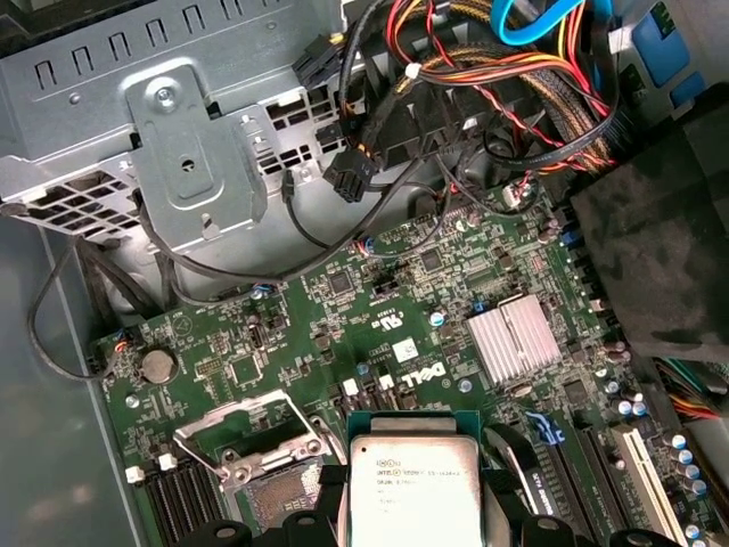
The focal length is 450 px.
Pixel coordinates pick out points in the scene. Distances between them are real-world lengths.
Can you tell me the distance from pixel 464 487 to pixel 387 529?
0.03m

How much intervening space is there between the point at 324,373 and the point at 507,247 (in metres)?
0.14

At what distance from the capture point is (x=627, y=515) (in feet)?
0.84

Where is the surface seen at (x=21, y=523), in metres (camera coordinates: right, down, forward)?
(-0.151, 0.107, 0.196)

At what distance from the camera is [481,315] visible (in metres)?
0.27

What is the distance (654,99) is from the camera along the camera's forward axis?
206mm

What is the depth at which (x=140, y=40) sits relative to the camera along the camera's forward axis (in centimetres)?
21.5

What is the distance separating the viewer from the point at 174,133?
20.9cm

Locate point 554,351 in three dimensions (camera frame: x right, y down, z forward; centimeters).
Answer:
(11.4, 4.3, 27.0)

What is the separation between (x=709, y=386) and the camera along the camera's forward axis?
22.8 centimetres

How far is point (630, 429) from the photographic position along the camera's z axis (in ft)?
0.84

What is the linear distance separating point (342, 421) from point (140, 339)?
13.5 cm

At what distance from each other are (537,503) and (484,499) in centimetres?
8.7

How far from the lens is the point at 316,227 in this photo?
11.72 inches

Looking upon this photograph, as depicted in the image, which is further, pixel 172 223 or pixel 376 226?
pixel 376 226

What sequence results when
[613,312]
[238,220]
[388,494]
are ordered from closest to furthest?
[388,494]
[238,220]
[613,312]

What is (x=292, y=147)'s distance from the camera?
26.9 cm

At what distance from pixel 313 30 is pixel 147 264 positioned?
0.19 meters

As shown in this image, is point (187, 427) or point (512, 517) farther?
point (187, 427)

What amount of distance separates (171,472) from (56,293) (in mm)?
129

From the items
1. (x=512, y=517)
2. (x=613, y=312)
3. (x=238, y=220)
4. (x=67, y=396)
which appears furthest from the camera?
(x=613, y=312)

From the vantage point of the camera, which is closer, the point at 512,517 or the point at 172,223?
the point at 512,517

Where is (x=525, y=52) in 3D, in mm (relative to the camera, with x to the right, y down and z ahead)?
(70, -99, 195)
